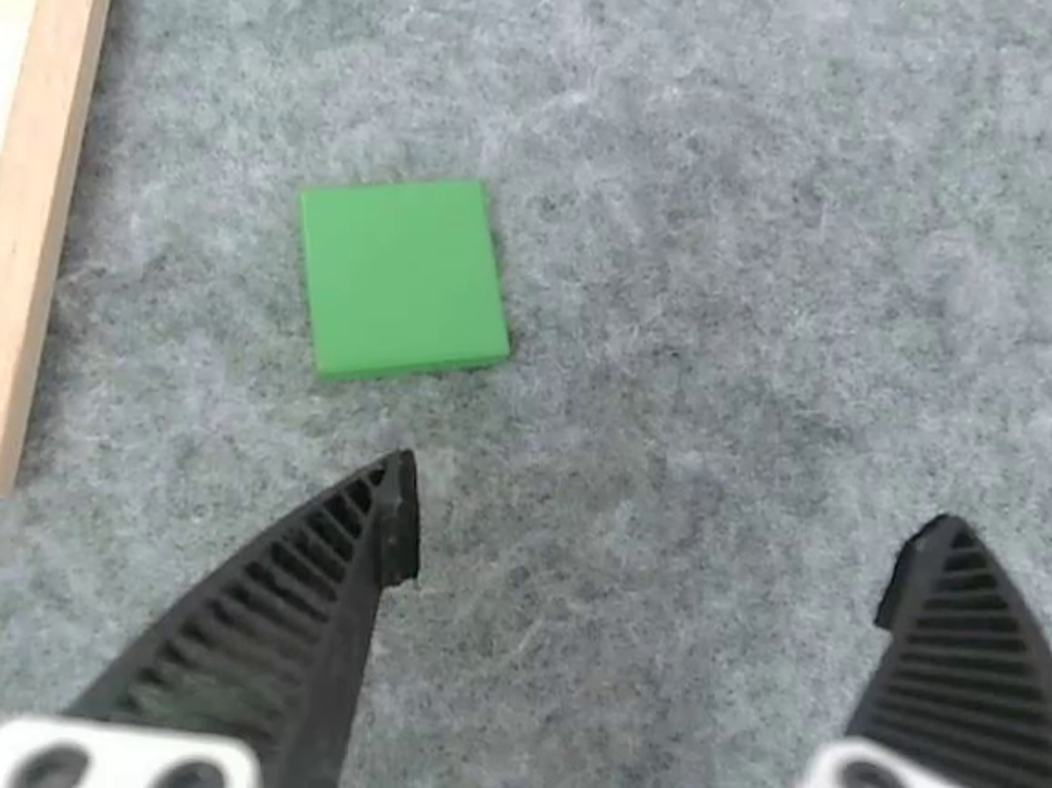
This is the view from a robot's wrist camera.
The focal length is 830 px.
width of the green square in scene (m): 0.037
